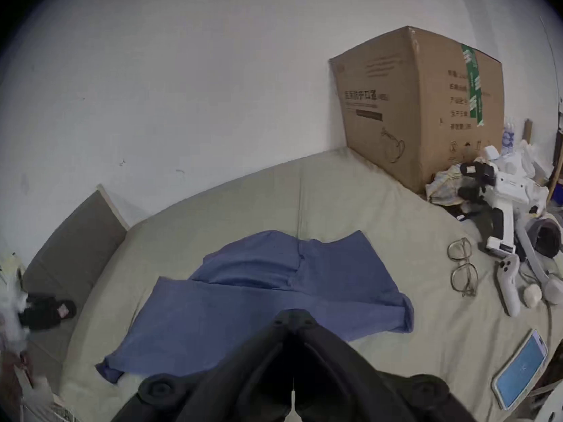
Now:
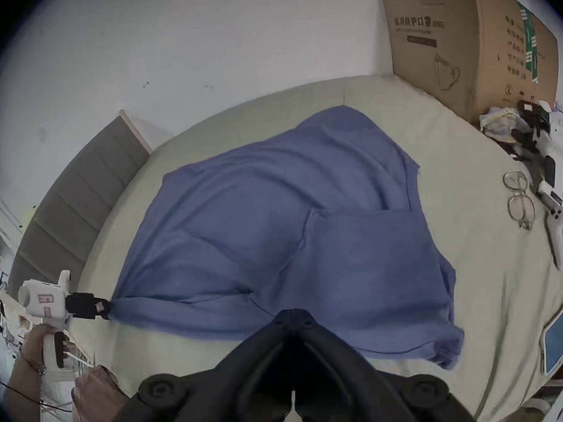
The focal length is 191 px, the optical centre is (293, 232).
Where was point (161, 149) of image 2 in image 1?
[139, 228]
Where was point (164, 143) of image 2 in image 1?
[141, 222]
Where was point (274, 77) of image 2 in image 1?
[239, 160]
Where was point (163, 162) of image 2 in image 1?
[142, 246]
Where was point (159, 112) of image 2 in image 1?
[135, 190]
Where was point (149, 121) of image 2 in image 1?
[126, 198]
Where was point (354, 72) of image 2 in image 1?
[312, 147]
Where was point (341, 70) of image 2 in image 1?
[299, 148]
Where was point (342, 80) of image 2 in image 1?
[300, 159]
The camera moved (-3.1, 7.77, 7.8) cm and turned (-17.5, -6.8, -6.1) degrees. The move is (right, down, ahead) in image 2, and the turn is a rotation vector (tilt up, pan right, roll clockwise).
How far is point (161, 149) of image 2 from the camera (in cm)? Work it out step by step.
Match in image 1: (139, 228)
Lens distortion: too large to triangulate
Depth by eye ≈ 87.0 cm
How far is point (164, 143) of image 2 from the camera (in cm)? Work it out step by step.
Match in image 1: (141, 222)
Lens distortion: too large to triangulate
Depth by eye ≈ 93.3 cm
